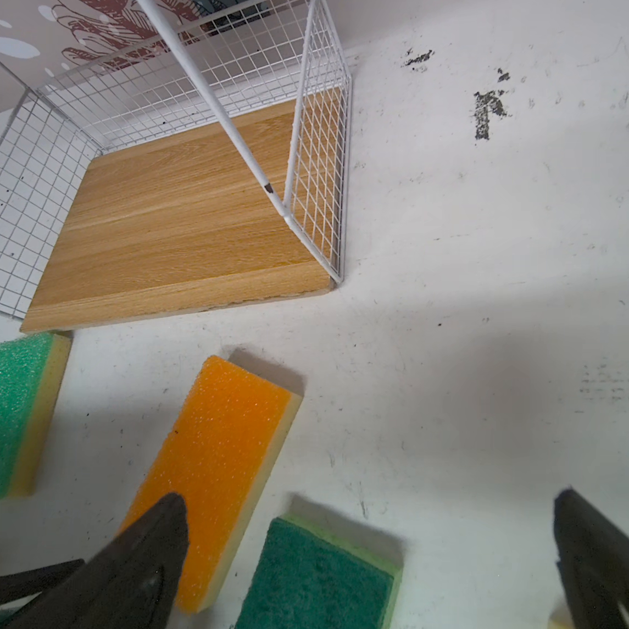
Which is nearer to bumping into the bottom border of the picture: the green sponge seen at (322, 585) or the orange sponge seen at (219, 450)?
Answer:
The green sponge
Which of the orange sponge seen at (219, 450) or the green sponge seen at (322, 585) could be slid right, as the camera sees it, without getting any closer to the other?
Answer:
The green sponge
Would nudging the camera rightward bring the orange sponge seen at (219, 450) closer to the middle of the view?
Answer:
No
